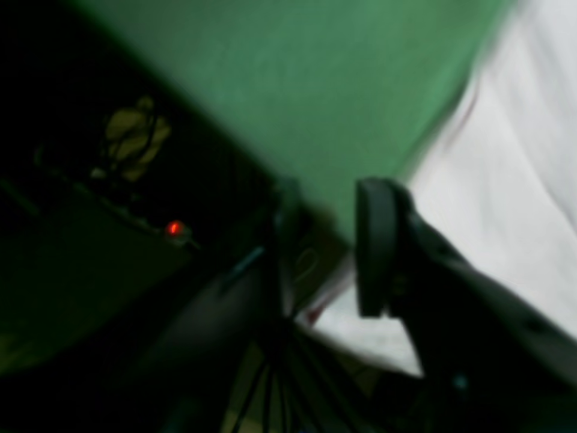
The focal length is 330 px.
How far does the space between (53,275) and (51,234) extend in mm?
91

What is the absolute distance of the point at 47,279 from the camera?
2.512 feet

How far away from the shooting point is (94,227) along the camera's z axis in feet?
2.545

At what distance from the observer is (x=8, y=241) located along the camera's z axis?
2.425ft

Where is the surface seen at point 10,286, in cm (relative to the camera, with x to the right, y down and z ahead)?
(-57.0, 14.6, 74.9)

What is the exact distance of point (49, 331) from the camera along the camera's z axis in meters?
0.776

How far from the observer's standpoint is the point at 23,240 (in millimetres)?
746

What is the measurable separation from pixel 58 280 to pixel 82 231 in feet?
0.386

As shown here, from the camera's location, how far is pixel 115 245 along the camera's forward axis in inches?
31.13

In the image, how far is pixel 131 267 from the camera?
804mm

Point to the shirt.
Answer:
(571, 150)

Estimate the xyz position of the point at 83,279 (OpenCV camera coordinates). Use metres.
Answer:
(-0.447, 0.141, 0.784)

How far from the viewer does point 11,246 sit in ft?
2.434
